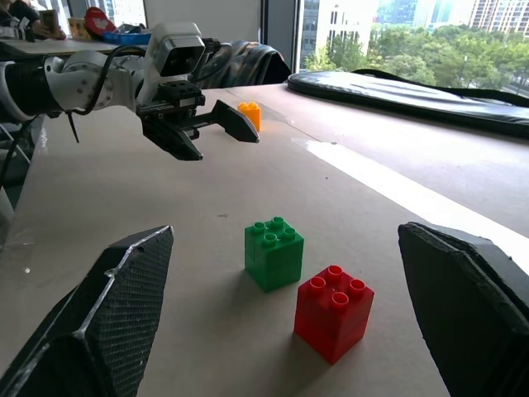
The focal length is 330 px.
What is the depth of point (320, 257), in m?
0.265
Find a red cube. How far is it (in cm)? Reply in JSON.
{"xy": [335, 301], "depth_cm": 16.9}
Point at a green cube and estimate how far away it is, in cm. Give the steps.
Pixel: (273, 243)
Edges: (274, 217), (274, 289)
Size in pixels = 289 - 217 = 72 px
True size ≈ 5.1 cm
Distance from the camera = focal length · true size / size in pixels = 330 · 5.1 / 72 = 23.4 cm
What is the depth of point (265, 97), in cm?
75.0
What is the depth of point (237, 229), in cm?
29.6
